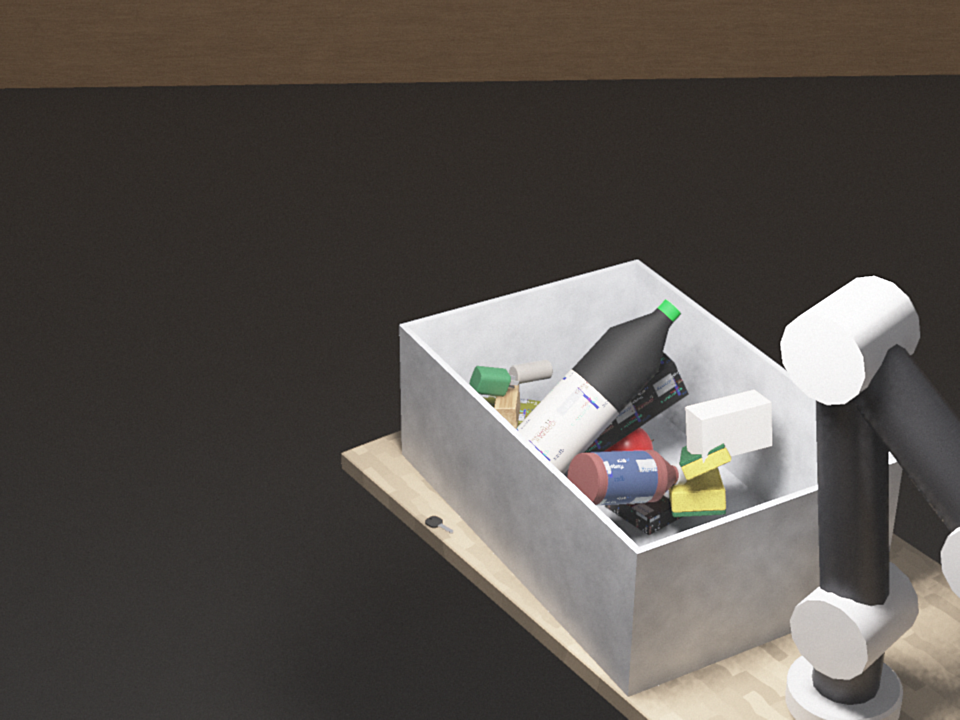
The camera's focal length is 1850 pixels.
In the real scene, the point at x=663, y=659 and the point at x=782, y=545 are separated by 20 centimeters, point to point.
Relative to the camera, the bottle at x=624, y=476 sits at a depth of 241 centimeters.
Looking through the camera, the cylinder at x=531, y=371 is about 260 centimeters away.
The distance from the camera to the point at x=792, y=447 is 251 centimeters.
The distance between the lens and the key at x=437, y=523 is 255 centimeters.
